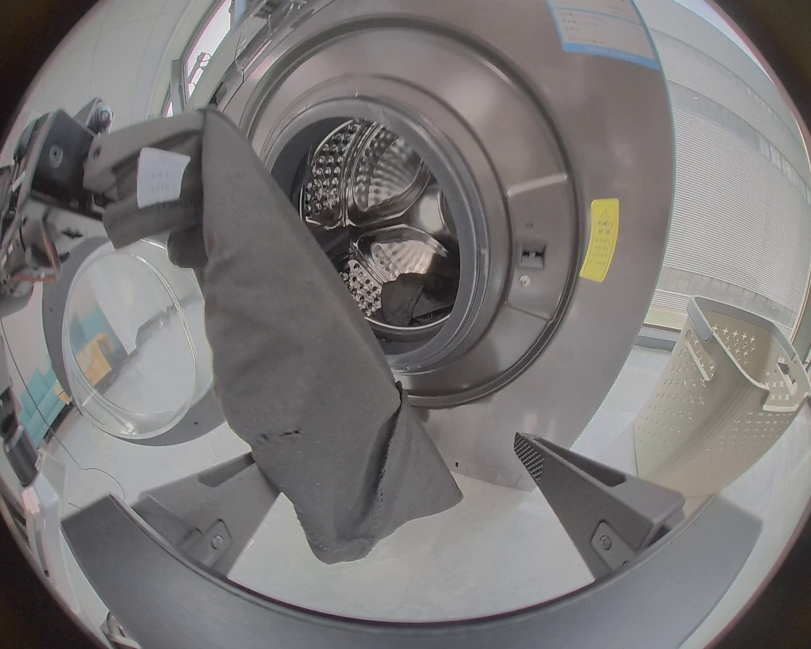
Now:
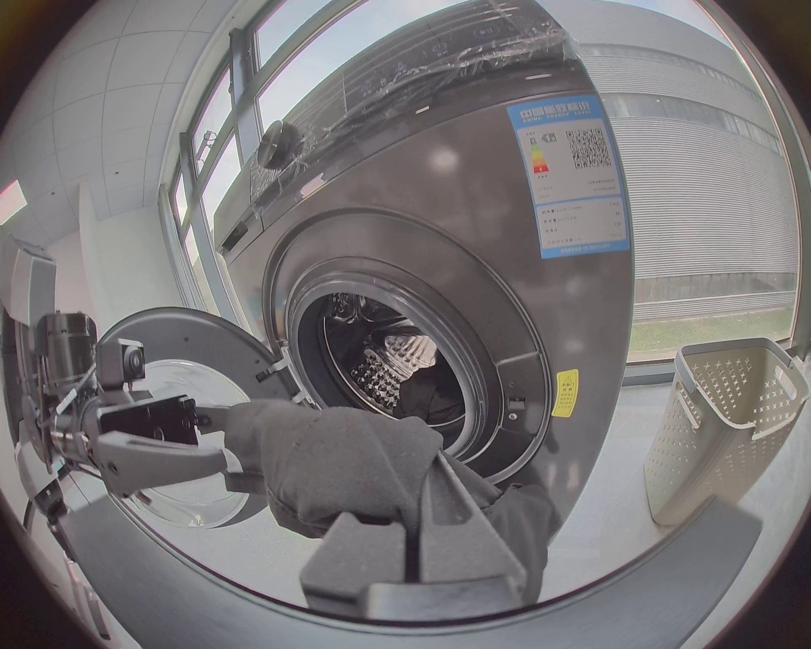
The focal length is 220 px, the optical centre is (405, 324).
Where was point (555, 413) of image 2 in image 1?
[585, 273]
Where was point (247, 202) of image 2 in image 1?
[231, 59]
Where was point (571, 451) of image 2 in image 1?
[594, 345]
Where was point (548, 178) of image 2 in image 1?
out of view
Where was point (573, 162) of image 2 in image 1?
out of view
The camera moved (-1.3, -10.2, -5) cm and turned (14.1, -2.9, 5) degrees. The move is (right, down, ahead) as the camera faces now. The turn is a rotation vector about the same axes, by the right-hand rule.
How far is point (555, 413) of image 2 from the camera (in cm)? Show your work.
Match in image 1: (585, 273)
Lens distortion: too large to triangulate
Depth by eye: about 17.8 cm
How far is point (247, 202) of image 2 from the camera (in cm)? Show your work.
Match in image 1: (231, 59)
Lens distortion: too large to triangulate
Depth by eye: about 24.3 cm
